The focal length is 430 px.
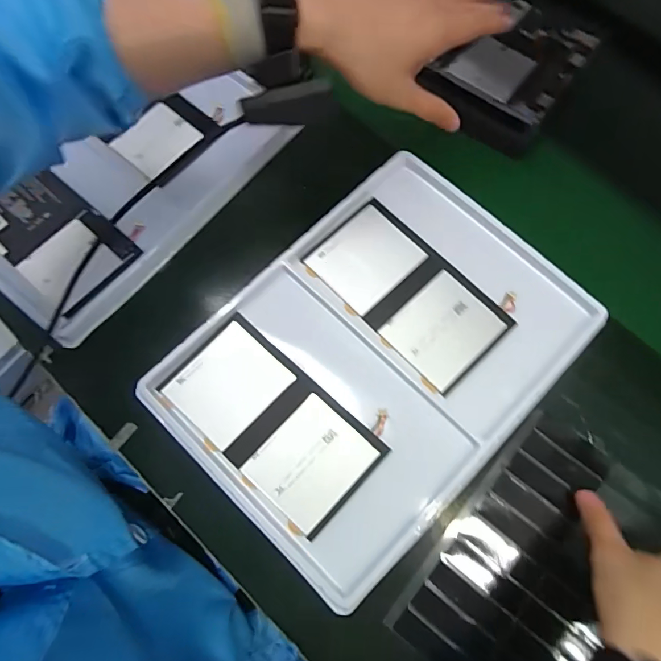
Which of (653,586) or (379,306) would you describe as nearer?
(653,586)

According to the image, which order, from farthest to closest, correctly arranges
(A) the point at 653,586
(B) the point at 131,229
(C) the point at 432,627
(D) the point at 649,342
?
(B) the point at 131,229
(D) the point at 649,342
(C) the point at 432,627
(A) the point at 653,586

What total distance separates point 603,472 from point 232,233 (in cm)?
44.4

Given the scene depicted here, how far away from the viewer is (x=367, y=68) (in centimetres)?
34.3

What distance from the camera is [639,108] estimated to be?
1.581 ft

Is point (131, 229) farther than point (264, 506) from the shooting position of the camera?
Yes

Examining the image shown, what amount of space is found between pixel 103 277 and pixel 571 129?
49.8cm

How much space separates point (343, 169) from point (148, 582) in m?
0.423

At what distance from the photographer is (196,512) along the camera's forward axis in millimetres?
351

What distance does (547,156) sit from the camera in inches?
17.16

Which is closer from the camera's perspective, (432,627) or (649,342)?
(432,627)

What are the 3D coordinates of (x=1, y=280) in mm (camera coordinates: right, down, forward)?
(-300, -42, 433)

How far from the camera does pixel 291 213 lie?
1.661 ft

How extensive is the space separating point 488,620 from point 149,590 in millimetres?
259

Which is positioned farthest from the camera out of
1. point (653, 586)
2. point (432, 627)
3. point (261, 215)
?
point (261, 215)

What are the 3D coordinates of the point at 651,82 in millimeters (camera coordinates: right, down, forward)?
(364, -278, 481)

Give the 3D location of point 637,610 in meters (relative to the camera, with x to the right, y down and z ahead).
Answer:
(0.177, 0.161, 0.214)

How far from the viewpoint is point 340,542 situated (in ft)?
1.009

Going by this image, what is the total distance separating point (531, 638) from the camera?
289 mm

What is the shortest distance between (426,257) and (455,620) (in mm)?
299

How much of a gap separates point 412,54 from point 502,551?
394mm

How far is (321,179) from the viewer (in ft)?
1.599

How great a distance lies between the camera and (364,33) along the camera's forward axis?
333mm
